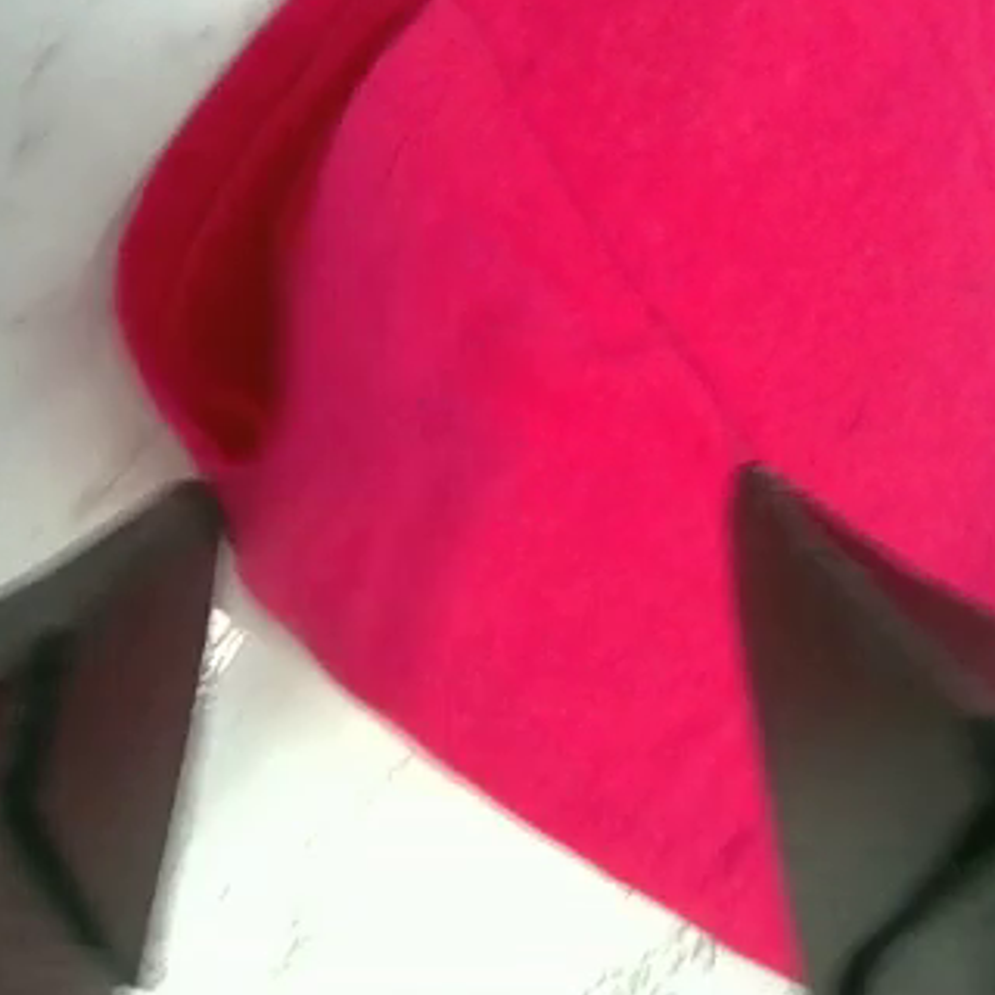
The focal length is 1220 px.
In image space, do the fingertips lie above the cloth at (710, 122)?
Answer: no
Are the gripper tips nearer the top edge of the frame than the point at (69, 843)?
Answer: yes
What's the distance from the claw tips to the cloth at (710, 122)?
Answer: roughly 5.3in
